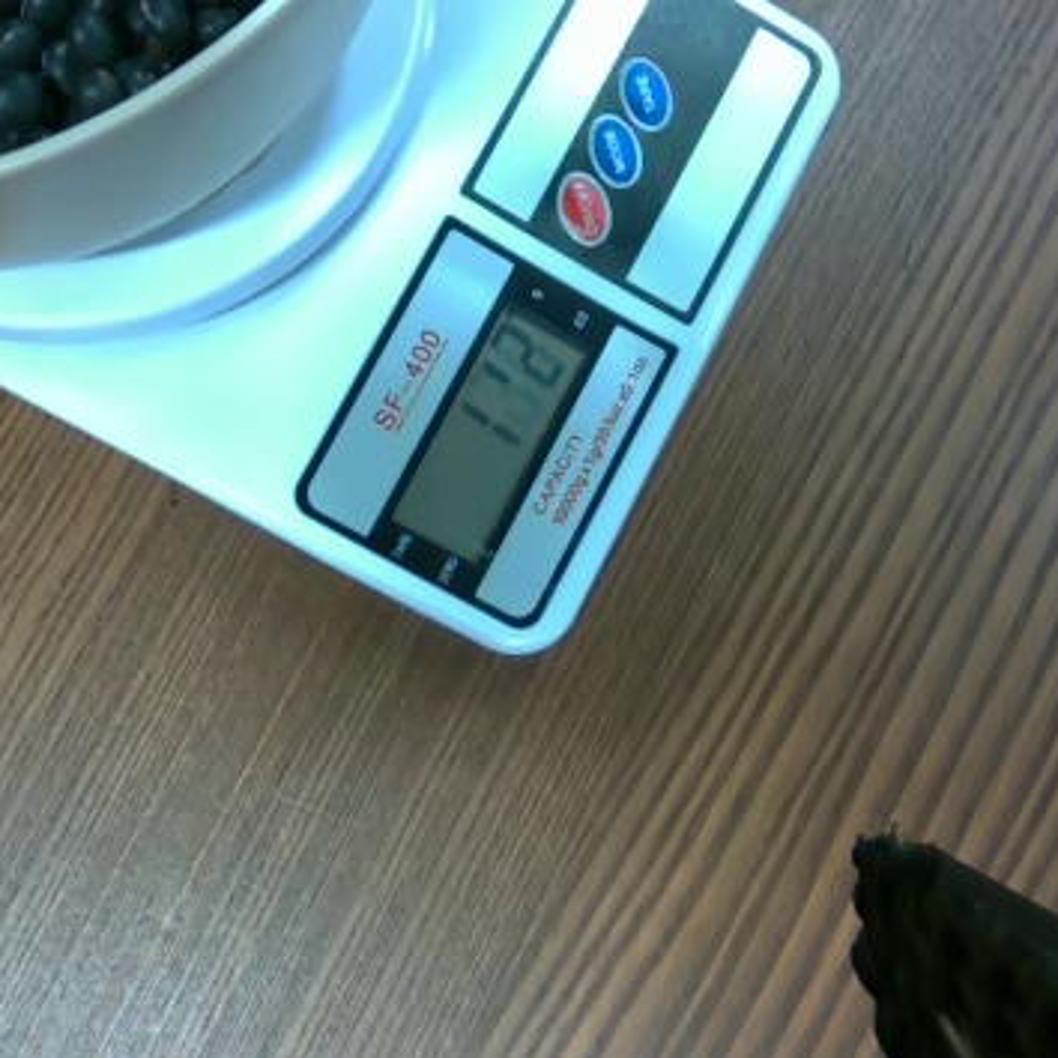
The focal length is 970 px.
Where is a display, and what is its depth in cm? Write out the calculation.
Location: (500, 413)
Opposite edges: (437, 545), (546, 325)
Span in pixels = sqrt((546 - 437)**2 + (545 - 325)**2) = 246 px
Physical span ~ 5.1 cm
Distance = focal length * physical span / span in pixels = 970 * 5.1 / 246 = 20.1 cm
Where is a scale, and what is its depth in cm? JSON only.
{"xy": [396, 348], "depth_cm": 19.8}
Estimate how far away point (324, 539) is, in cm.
19.5
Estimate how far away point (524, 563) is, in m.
0.199
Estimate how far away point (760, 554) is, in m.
0.218
